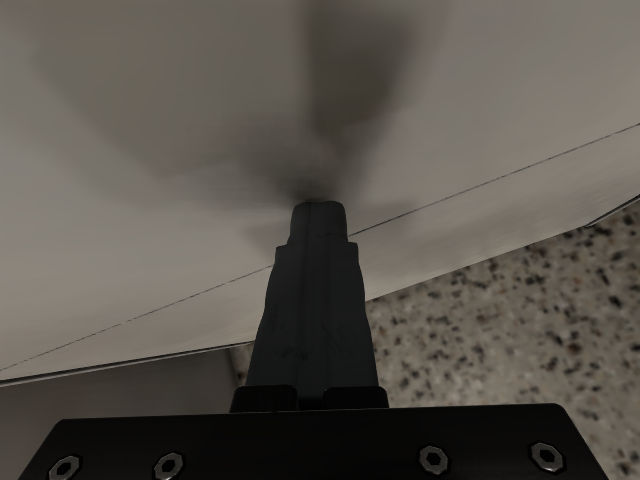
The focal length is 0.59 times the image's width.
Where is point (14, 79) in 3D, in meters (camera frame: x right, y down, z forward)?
(-0.056, -0.030, 0.071)

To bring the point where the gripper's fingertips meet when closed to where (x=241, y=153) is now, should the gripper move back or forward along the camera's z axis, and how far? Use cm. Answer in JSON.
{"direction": "back", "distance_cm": 4.9}

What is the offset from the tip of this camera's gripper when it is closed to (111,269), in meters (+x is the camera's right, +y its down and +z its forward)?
(-0.096, 0.023, 0.010)

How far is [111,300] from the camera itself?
0.23 m

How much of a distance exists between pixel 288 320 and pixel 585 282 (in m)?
0.83

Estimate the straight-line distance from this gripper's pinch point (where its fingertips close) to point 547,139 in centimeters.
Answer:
12.6

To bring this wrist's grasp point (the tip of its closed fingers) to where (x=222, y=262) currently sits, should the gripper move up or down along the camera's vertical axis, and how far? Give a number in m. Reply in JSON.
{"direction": "down", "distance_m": 0.022}

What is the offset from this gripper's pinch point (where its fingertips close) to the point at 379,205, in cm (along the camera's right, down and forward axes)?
(3.3, -1.0, 4.5)

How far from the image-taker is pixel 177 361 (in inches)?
28.38

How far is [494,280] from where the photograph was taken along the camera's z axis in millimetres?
783

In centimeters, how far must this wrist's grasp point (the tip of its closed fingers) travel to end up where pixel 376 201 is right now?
4.9

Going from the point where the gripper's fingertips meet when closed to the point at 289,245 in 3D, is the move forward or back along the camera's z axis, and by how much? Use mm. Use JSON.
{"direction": "back", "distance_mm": 38}

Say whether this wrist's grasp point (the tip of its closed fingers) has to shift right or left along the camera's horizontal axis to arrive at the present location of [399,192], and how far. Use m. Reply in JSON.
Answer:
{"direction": "right", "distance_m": 0.042}

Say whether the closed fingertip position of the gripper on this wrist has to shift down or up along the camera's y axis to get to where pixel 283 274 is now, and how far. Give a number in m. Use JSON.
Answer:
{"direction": "down", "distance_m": 0.019}

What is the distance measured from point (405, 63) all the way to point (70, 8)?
0.247 ft

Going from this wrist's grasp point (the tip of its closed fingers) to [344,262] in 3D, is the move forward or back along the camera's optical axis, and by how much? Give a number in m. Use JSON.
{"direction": "back", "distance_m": 0.049}

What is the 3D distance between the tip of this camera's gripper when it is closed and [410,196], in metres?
0.07

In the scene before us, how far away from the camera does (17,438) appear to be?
424 mm

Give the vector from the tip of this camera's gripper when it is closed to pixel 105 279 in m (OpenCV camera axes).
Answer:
(-0.104, 0.028, 0.020)

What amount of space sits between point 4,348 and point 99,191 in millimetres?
214
